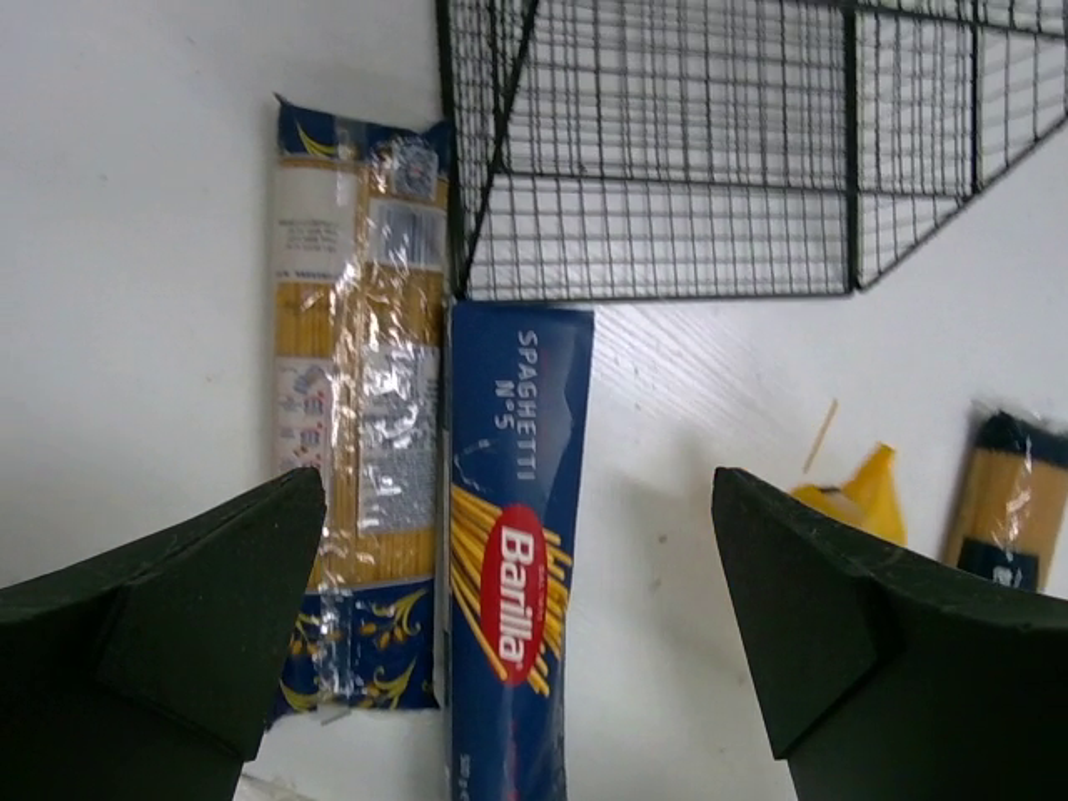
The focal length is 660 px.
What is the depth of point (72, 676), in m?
0.07
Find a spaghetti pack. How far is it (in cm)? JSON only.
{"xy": [521, 359], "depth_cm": 30.7}
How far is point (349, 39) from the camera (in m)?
0.31
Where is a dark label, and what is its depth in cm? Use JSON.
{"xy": [1010, 568], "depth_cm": 42.4}
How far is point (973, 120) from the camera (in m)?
0.43
